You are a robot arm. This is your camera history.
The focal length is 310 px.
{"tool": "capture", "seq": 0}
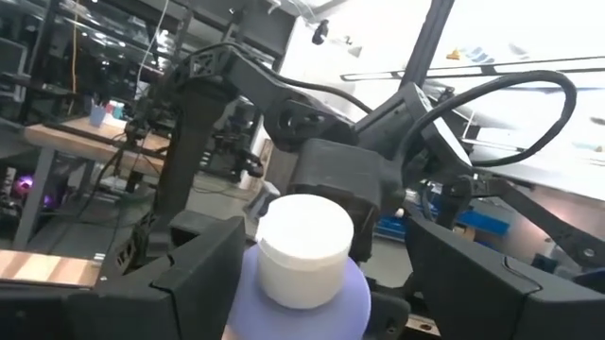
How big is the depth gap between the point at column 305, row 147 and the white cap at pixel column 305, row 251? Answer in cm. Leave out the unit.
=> 9.2
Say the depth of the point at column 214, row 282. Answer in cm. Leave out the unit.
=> 7.6
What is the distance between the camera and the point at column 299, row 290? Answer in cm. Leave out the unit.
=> 8.7
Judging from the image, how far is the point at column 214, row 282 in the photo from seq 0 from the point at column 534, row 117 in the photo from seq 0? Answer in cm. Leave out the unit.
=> 463.1
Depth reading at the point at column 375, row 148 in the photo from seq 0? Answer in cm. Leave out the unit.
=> 23.9
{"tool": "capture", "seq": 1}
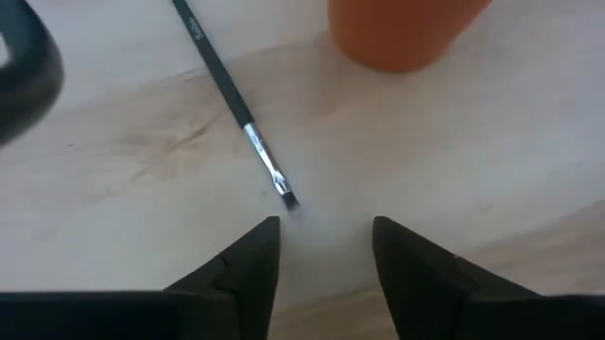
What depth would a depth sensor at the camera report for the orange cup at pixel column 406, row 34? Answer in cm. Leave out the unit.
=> 10.1
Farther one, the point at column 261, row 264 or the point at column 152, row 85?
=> point at column 152, row 85
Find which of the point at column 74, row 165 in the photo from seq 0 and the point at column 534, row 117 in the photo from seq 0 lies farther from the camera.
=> point at column 534, row 117 in the photo from seq 0
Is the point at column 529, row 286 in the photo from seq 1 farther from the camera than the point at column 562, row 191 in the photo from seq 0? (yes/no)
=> No
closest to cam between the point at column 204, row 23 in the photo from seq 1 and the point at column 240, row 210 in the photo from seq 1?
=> point at column 240, row 210 in the photo from seq 1
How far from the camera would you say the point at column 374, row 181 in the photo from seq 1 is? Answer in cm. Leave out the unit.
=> 11.8
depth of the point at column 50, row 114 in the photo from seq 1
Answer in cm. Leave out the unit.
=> 12.3
